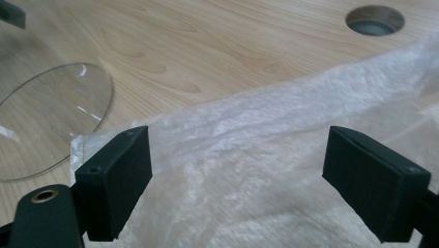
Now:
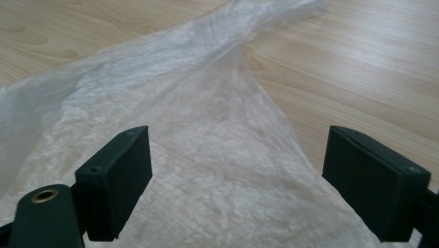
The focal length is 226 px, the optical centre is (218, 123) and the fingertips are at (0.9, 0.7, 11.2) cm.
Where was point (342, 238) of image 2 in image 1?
out of view
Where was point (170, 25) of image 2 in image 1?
[301, 65]
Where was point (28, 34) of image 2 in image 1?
[147, 61]
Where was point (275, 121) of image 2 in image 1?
out of view
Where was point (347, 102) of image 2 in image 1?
out of view
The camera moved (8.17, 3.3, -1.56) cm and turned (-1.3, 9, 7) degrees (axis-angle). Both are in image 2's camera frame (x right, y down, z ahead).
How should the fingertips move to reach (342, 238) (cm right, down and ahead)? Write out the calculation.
Same point in image 1: out of view, so can't triangulate
Estimated depth ≈ 11.7 cm
Right of the camera = (x - centre x) × depth / focal length = (342 - 218) × 11.7 / 226 = 6.4 cm
Down from the camera = (y - centre y) × depth / focal length = (238 - 123) × 11.7 / 226 = 6.0 cm
Offset = (right, down, depth) - fingertips = (6.4, 6.0, 11.7) - (0.9, 0.7, 11.2) = (5.5, 5.3, 0.5) cm
Between the fingers? no
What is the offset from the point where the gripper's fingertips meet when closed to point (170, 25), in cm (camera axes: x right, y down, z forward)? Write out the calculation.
Same point in image 1: (301, 65)
Lens distortion: small
With the camera's turn undone = (301, 65) rotated by (1.3, -9, -7) degrees = (256, 55)
Shift in x = 256 - 170 = 86 px
Pixels from centre = 256 - 218 = 38 px
Depth = (focal length × move right - pixels from centre × move ahead) / shift = (226 × 8.17 - 38 × (-1.56)) / 86 = (1846.42 - (-59.28)) / 86 = 1905.7 / 86 = 22.2 cm
Right of the camera ≈ -4.8 cm
Down from the camera ≈ -9.8 cm
Offset = (right, down, depth) - fingertips = (-4.8, -9.8, 22.2) - (0.9, 0.7, 11.2) = (-5.7, -10.5, 11.0) cm
Between the fingers? no
